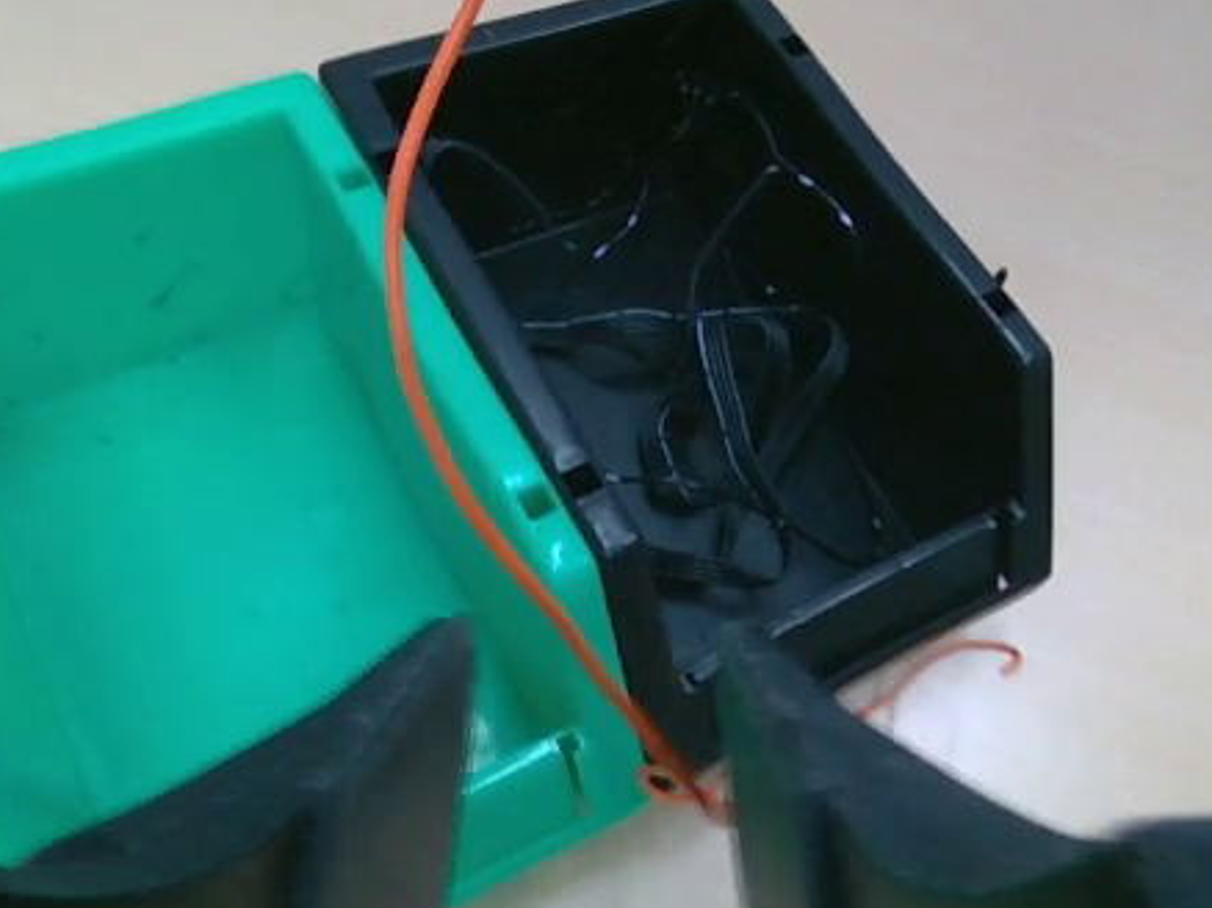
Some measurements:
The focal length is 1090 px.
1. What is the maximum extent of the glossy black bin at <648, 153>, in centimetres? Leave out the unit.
17.8
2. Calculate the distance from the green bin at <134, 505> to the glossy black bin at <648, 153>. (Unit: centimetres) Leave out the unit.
17.5
